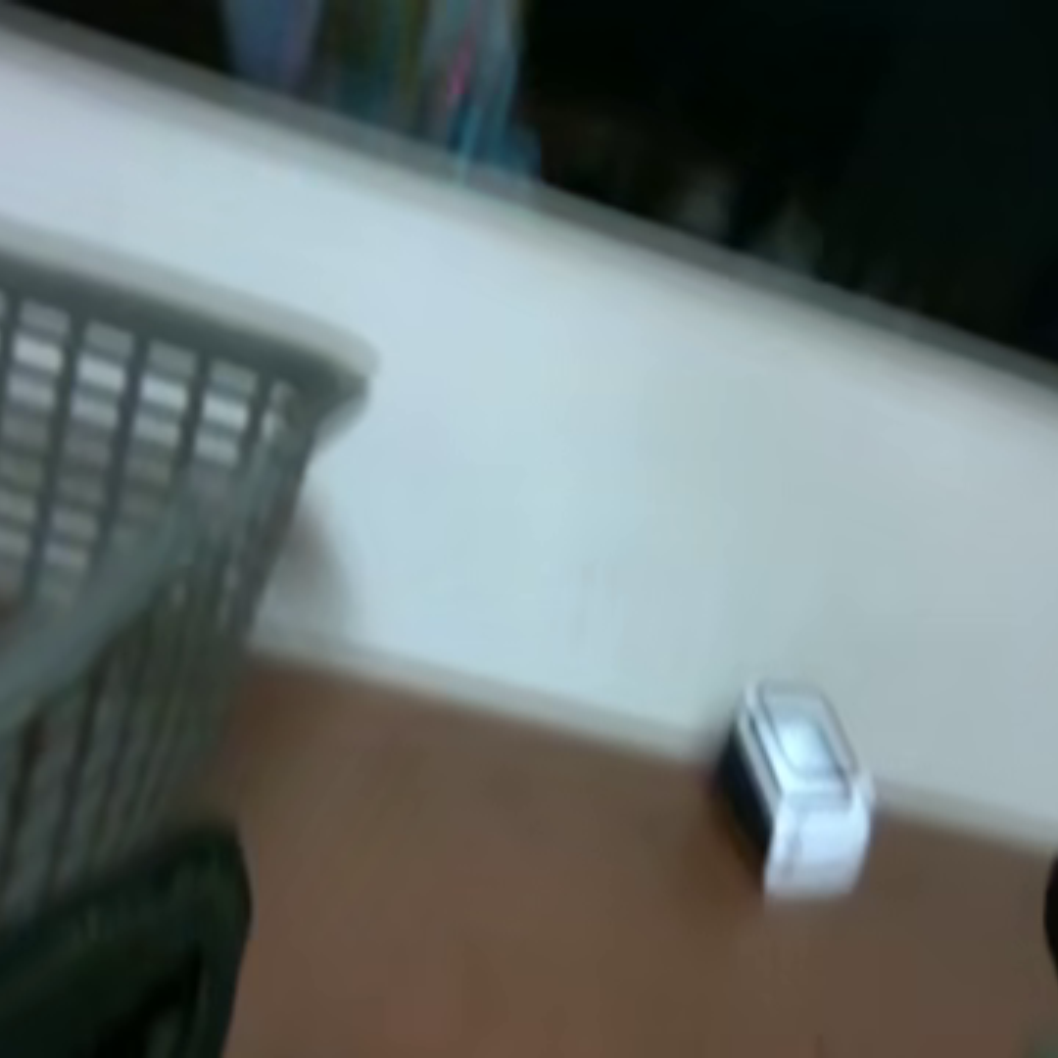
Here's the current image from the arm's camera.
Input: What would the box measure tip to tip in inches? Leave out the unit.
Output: 6
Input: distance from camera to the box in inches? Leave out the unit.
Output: 27
